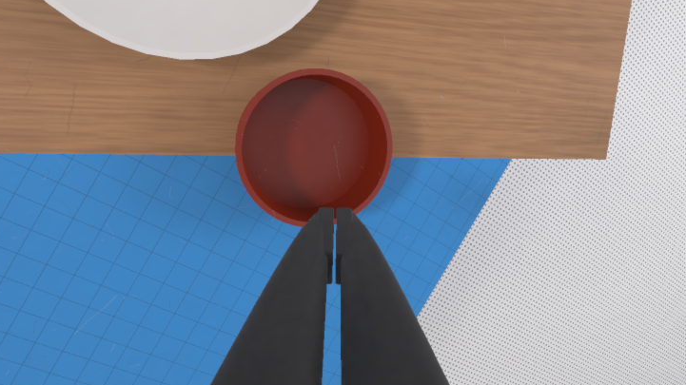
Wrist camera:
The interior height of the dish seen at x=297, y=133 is 1.1 in.
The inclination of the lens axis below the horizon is 70°.
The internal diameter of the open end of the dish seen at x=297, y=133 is 3.1 in.
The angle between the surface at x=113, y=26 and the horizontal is 32°.
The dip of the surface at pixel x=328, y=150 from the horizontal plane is 0°.
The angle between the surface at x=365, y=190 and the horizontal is 88°.
